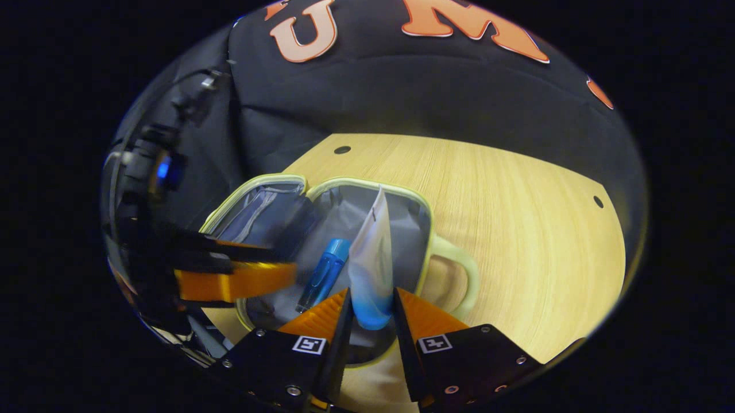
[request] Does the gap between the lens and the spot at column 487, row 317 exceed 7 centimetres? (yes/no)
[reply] yes
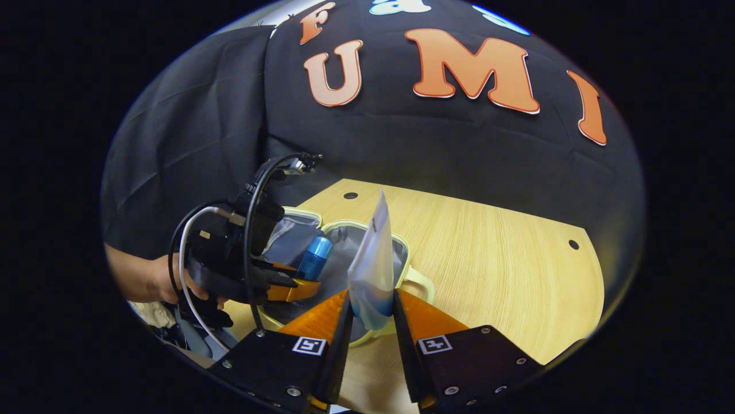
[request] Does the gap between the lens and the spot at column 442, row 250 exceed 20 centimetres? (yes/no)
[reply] yes
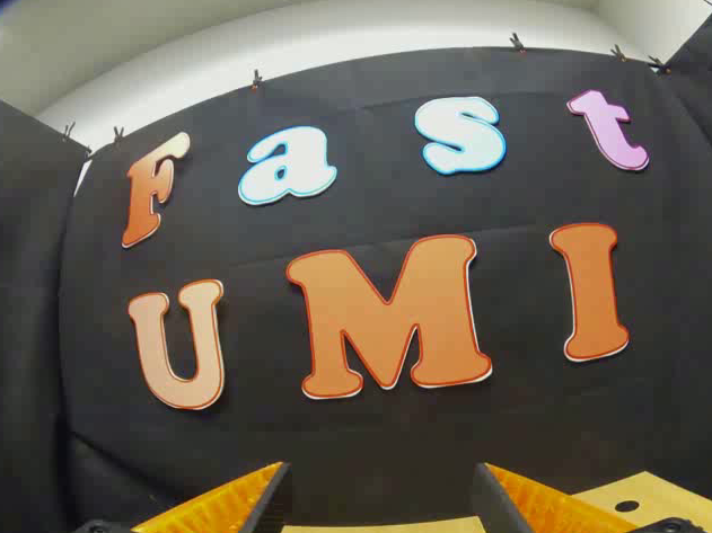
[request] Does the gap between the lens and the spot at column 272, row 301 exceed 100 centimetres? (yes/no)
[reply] no
